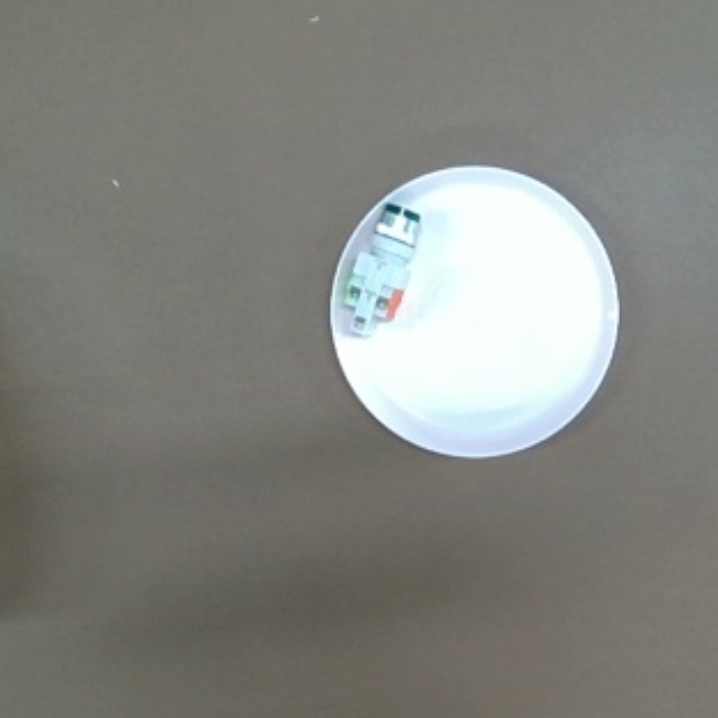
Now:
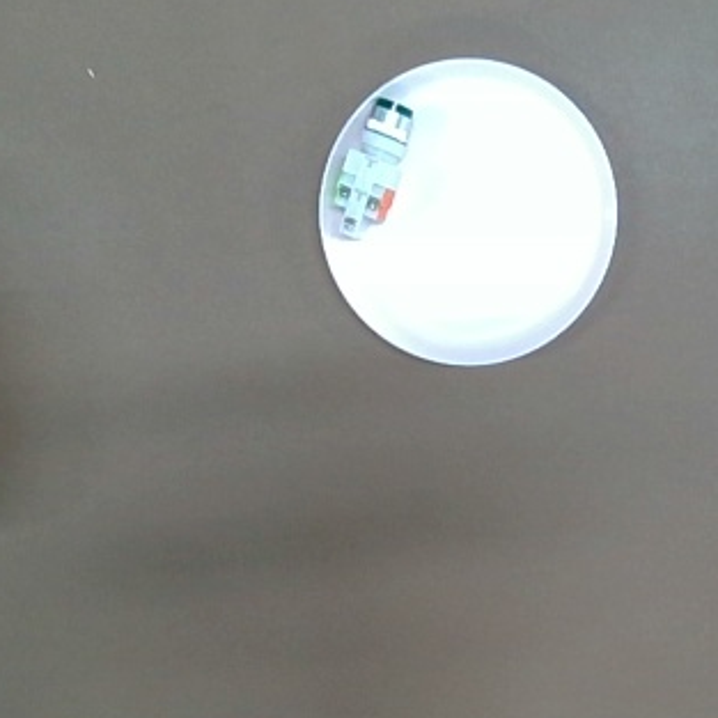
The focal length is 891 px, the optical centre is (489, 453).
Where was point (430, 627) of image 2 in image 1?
[439, 717]
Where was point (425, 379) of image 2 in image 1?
[433, 469]
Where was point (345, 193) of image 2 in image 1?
[355, 294]
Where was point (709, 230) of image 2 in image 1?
[708, 324]
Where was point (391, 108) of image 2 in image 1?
[399, 214]
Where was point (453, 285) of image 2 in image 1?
[459, 379]
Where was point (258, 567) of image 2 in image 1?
[268, 657]
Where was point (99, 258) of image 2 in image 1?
[119, 356]
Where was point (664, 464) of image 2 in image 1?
[670, 552]
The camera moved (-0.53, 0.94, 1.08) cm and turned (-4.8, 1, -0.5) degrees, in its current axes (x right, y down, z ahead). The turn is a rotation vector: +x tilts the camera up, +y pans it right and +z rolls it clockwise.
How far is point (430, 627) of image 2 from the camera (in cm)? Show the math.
In image 1: (439, 717)
Lens distortion: small
Without the rotation = (439, 717) rotated by (4.8, -1, 0.5) degrees = (423, 637)
Shift in y = 637 - 627 = 10 px
Pixels from centre = 637 - 453 = 184 px
Depth = (focal length × move down - pixels from centre × move ahead) / shift = (891 × 0.94 - 184 × 1.08) / 10 = (837.54 - 198.72) / 10 = 638.82 / 10 = 63.9 cm
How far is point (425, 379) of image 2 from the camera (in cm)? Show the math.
In image 1: (433, 469)
Lens distortion: small
Without the rotation = (433, 469) rotated by (4.8, -1, 0.5) degrees = (417, 394)
Shift in y = 394 - 379 = 15 px
Pixels from centre = 394 - 453 = -59 px
Depth = (focal length × move down - pixels from centre × move ahead) / shift = (891 × 0.94 - (-59) × 1.08) / 15 = (837.54 - (-63.72)) / 15 = 901.26 / 15 = 60.1 cm
